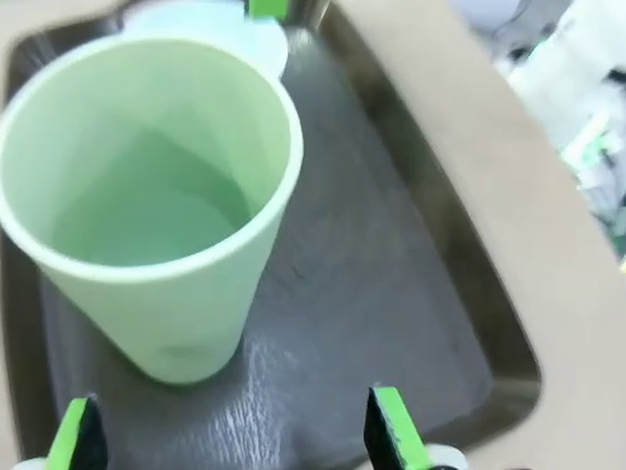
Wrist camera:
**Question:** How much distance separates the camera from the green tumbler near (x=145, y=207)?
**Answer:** Approximately 21 centimetres.

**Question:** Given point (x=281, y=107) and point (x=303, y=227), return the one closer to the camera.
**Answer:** It looks like point (x=281, y=107) is nearer.

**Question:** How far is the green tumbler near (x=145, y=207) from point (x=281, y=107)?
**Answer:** It comes to 10 centimetres.

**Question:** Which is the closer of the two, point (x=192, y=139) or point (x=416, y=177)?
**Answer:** Point (x=192, y=139) is closest.

